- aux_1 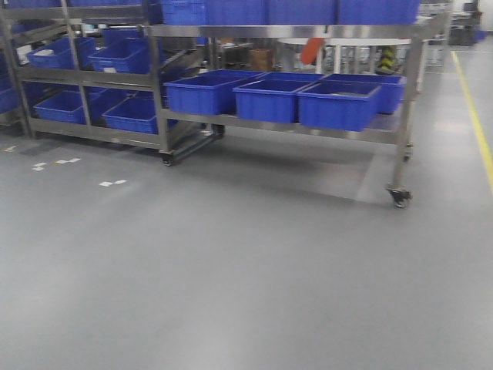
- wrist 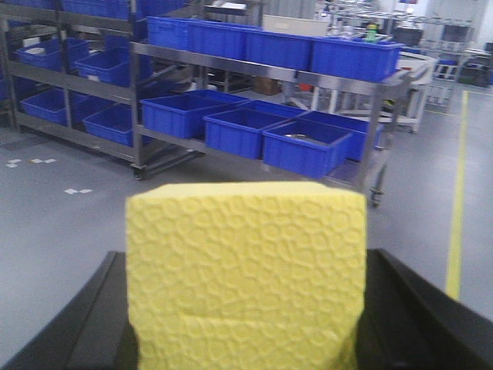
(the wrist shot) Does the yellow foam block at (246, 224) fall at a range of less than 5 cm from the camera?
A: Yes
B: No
B: No
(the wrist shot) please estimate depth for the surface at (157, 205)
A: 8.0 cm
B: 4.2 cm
A: 8.0 cm
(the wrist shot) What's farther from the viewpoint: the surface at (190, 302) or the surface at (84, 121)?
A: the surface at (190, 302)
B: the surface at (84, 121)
B: the surface at (84, 121)
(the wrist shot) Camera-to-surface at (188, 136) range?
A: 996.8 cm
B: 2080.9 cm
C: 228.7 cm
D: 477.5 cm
C: 228.7 cm
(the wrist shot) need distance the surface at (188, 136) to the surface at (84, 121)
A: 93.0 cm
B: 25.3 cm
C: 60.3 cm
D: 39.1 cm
A: 93.0 cm
